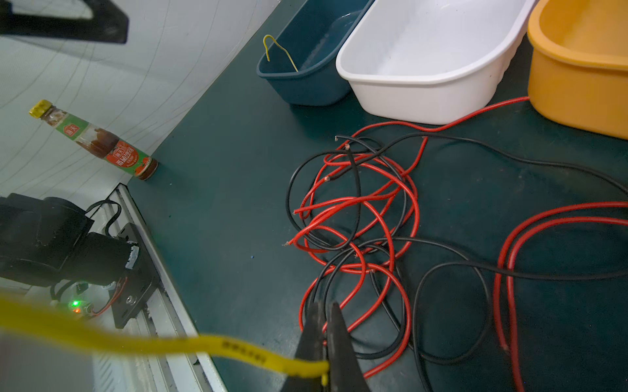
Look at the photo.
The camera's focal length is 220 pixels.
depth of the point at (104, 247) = 30.5 centimeters.
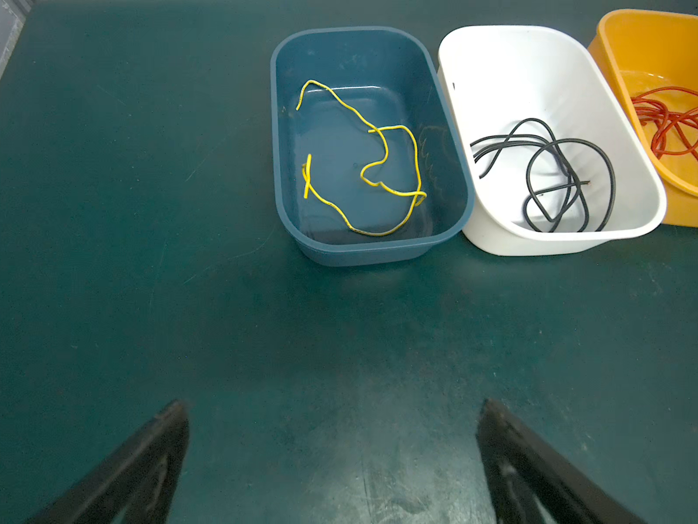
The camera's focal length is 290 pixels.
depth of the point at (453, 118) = 28.2 centimeters.
